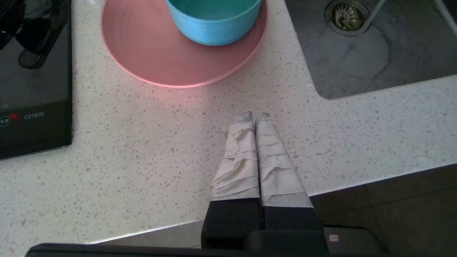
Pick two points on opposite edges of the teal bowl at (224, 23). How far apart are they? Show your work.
True size ≈ 9.4 cm
Edge pixels: (174, 23), (254, 23)
Size in pixels = 254 − 174 = 80 px
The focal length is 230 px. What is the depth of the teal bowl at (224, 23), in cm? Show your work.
Depth = focal length × true size / size in pixels = 230 × 9.4 / 80 = 27.0 cm
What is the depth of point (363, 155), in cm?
26.7
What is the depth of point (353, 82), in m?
0.29
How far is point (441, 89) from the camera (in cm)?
29.3
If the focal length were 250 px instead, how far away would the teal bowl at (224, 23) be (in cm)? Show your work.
Depth = focal length × true size / size in pixels = 250 × 9.4 / 80 = 29.4 cm
